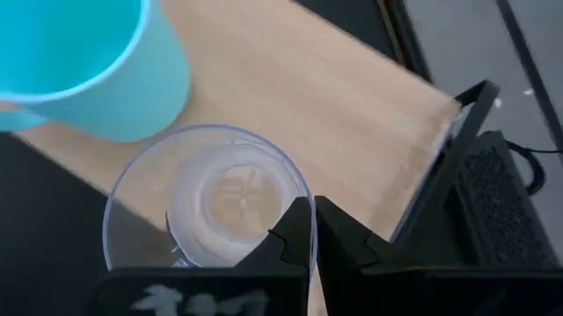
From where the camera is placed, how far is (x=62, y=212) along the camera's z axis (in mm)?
321

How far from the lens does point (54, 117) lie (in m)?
0.13

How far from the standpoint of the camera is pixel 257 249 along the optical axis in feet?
0.21

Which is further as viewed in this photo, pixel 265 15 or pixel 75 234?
pixel 75 234

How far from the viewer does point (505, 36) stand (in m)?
1.38

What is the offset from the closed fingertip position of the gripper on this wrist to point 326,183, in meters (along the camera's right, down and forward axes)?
(0.020, -0.002, 0.093)

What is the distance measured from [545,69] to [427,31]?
23.08 inches

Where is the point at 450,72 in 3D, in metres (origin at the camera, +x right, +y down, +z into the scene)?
(0.782, -0.408, 1.318)

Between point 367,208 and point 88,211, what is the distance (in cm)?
30.9

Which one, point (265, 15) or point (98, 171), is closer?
point (98, 171)

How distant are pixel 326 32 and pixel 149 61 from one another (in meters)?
0.14

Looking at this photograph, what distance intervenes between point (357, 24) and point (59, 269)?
467 millimetres

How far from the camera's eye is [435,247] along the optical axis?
0.35 metres

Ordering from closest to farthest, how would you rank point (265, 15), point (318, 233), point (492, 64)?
point (318, 233), point (265, 15), point (492, 64)

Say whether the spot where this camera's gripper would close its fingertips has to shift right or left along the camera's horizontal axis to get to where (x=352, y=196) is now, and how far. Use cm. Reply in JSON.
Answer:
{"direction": "right", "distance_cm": 3.8}

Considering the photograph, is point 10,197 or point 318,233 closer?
point 318,233

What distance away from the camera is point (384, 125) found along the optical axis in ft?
0.70

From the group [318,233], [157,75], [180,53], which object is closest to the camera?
[318,233]

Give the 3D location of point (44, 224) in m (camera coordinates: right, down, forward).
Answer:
(-0.269, 0.073, 0.318)

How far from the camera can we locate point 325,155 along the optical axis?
205mm

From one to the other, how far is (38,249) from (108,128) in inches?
10.40

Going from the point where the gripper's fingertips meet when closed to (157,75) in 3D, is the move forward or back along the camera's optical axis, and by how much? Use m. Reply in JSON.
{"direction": "forward", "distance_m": 0.028}

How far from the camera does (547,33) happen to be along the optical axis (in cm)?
136.9

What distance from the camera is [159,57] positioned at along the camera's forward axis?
0.13 m

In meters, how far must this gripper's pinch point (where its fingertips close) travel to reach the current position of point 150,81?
0.10

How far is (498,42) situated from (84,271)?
5.867ft

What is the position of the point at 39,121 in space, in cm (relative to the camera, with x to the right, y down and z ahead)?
(-14.9, -2.3, 17.2)
